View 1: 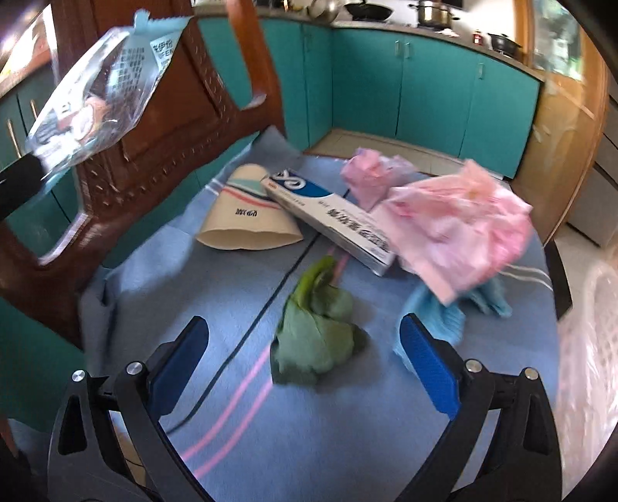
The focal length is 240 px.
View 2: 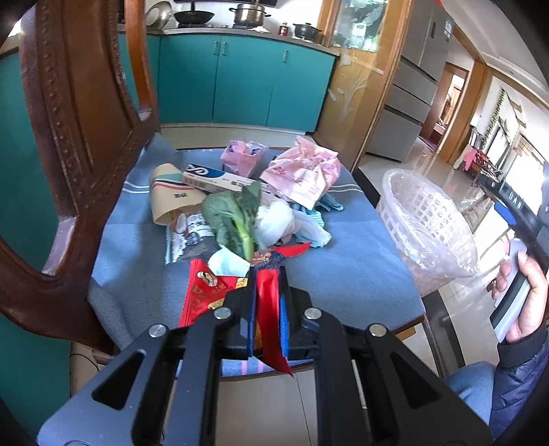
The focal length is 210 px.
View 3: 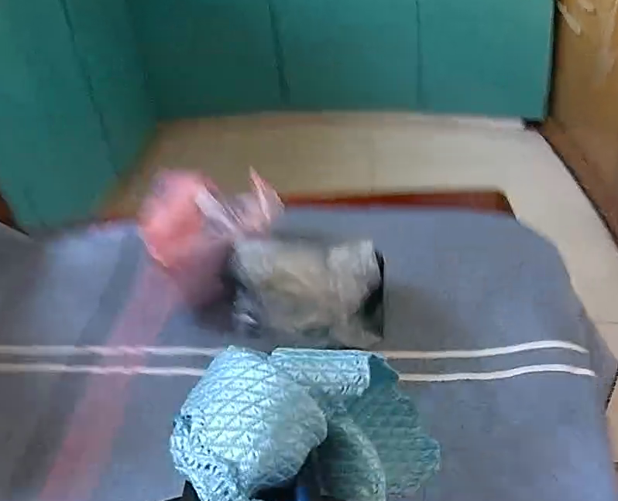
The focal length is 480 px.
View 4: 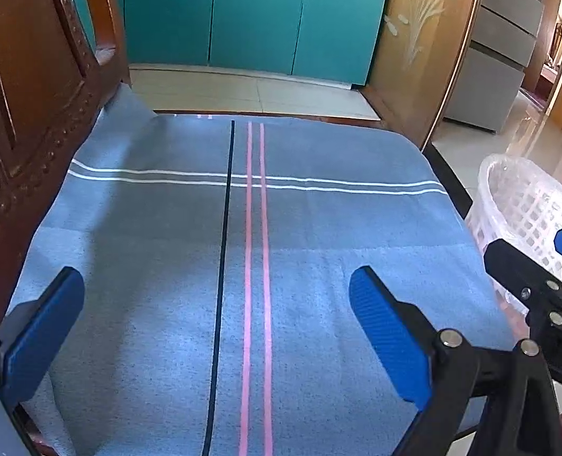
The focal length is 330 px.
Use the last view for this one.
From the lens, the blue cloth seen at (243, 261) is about 25.9 centimetres away.
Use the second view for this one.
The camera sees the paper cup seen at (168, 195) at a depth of 24.8 centimetres.
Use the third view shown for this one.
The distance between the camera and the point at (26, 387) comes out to 22.7 centimetres.
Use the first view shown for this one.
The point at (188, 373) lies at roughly 8.2 centimetres from the camera.
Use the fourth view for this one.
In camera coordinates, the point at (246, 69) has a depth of 146.8 centimetres.
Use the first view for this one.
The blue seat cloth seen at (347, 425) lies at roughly 11.3 centimetres from the camera.
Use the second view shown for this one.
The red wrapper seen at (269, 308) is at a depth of 10.1 centimetres.
